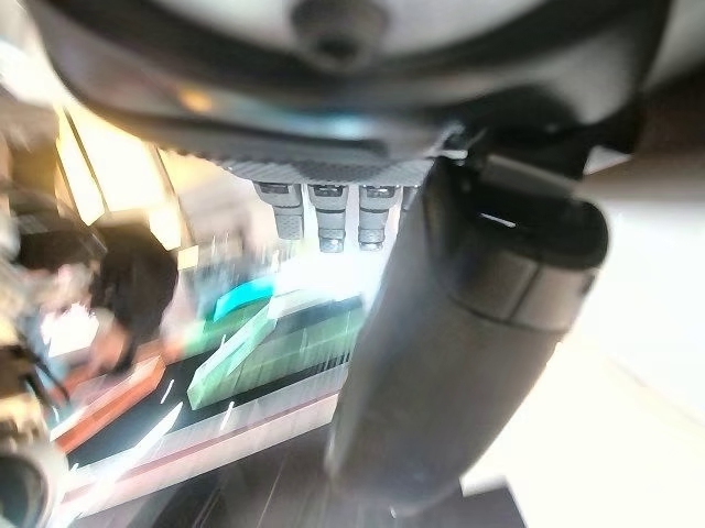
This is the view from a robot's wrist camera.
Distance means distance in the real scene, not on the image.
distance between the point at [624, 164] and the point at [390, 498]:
7.0 inches
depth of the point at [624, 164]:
6.3 inches
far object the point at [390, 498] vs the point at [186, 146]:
the point at [390, 498]
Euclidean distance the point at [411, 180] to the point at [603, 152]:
1.6 inches
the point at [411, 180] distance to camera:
3.3 inches
